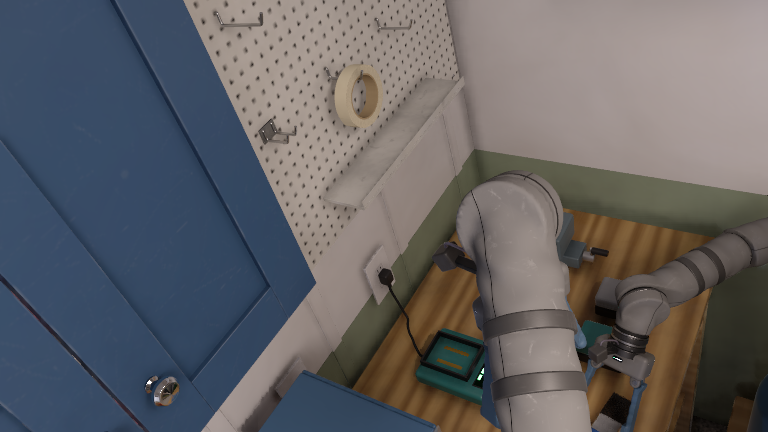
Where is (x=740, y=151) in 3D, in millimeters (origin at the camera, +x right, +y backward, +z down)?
(772, -1405, -140)

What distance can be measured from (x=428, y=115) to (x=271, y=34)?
16.71 inches

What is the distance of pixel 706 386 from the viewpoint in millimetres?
2004

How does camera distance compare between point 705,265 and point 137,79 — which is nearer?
point 137,79

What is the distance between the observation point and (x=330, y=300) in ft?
4.522

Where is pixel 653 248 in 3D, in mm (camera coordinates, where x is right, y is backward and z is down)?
(650, -1566, 78)

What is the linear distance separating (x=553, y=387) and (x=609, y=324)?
1021mm

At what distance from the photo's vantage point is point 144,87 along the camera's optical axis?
2.122 ft

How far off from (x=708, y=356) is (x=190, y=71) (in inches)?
69.94

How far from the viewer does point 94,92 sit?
60.3cm

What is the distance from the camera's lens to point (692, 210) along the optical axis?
62.07 inches

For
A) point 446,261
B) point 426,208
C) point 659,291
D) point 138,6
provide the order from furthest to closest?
point 426,208, point 659,291, point 446,261, point 138,6

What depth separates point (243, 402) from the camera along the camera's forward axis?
1207mm

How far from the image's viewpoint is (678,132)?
145.2cm

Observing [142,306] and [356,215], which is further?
[356,215]

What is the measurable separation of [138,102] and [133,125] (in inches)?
0.92

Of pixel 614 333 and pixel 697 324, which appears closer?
pixel 614 333

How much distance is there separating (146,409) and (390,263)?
889 millimetres

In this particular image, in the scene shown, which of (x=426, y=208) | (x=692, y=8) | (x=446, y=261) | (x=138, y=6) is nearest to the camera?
(x=138, y=6)

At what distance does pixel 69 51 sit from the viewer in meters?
0.576

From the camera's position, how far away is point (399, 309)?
1640 millimetres

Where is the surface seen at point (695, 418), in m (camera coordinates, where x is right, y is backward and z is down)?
(1.023, -2.130, 0.665)

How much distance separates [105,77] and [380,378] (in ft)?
3.409
